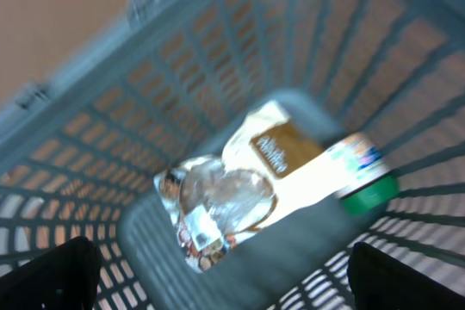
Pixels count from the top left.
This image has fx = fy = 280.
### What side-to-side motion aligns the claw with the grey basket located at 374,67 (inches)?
right 5.8 in

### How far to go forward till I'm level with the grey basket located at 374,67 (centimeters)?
roughly 20.6 cm

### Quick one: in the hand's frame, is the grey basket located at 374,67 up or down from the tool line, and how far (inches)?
up 1.2 in

